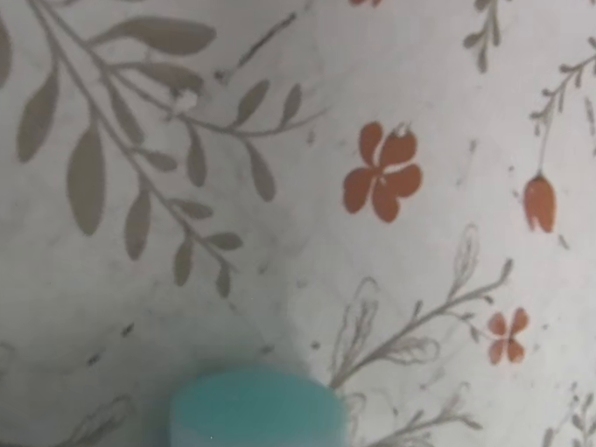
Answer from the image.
- Tell me the distance between the camera and the surface at (320, 63).
- The depth is 9.8 centimetres.
- How much distance separates the camera from the surface at (343, 117)?
- It's about 10.2 centimetres away.
- How far from the surface at (98, 2) is the surface at (71, 416)?
- It's about 5.7 centimetres.
